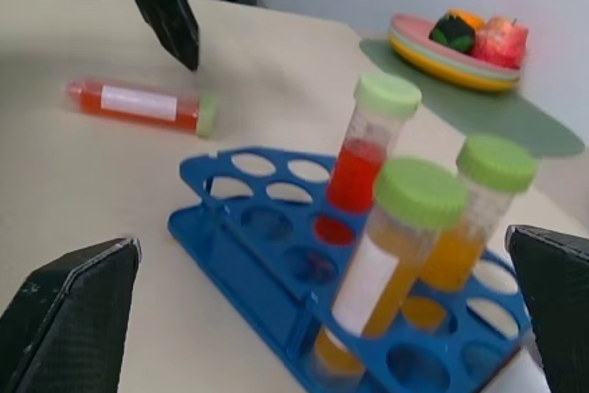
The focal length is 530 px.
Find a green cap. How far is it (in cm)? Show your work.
Position in the image: (416, 190)
Edges: (381, 174), (460, 214)
Span in pixels = √((460 - 381)² + (214 - 174)²) = 89 px
Actual span ≈ 3.4 cm
Distance = focal length · actual span / span in pixels = 530 · 3.4 / 89 = 20.2 cm
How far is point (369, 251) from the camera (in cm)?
21.8
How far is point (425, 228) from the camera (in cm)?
20.5
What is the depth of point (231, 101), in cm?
49.8
